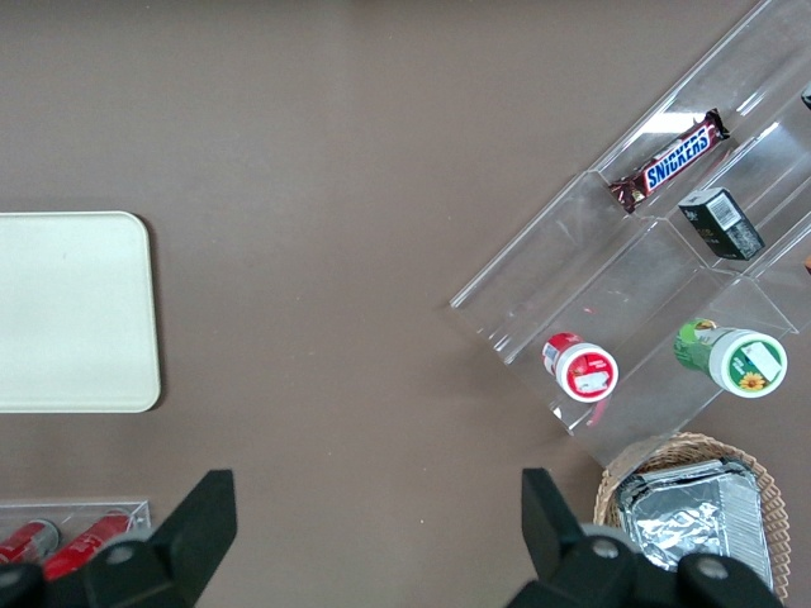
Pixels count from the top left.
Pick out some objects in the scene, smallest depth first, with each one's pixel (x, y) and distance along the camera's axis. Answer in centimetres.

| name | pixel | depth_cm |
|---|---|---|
| red and white container | [587, 373] | 42.0 |
| small black box | [714, 213] | 46.1 |
| chocolate bar | [696, 142] | 51.7 |

